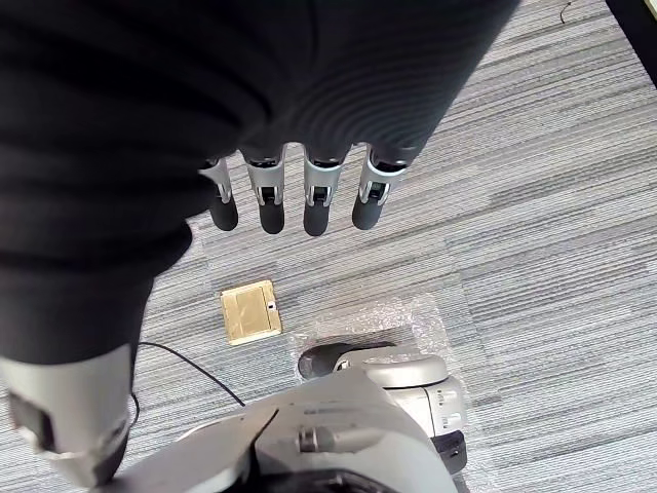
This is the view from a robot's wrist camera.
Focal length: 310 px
| distance from the surface at (589,287) to the brass floor plate at (249,310) | 64.2 centimeters |
| the surface at (429,225) depth value | 60.7 centimeters |
| straight-line distance the surface at (304,412) to the surface at (464,123) | 67.7 centimeters |
| further back: the brass floor plate at (249,310) or the surface at (65,352) | the brass floor plate at (249,310) |
| lens-to-surface at (589,287) distance | 56.9 centimeters |
| depth to the surface at (464,123) | 62.0 centimeters |
